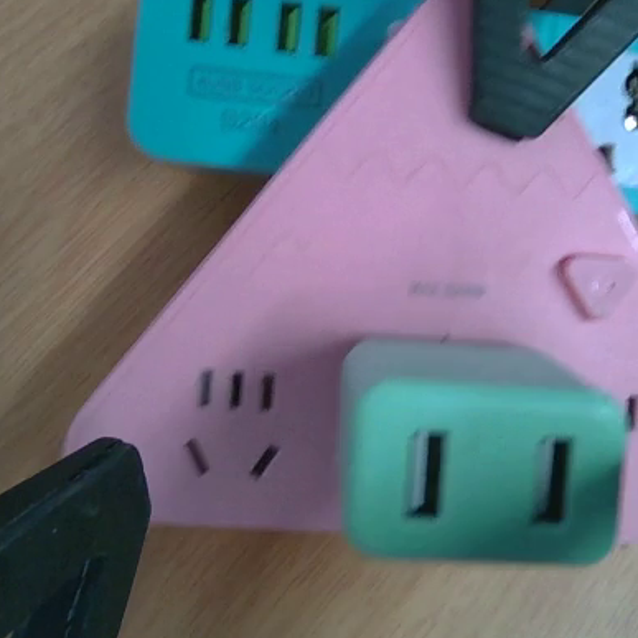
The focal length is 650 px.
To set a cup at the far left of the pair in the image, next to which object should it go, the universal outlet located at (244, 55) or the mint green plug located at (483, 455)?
the universal outlet
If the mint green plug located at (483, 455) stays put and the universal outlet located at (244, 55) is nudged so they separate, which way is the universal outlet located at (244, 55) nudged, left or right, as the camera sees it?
left
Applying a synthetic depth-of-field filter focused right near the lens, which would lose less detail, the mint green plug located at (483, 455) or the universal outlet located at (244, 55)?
the mint green plug
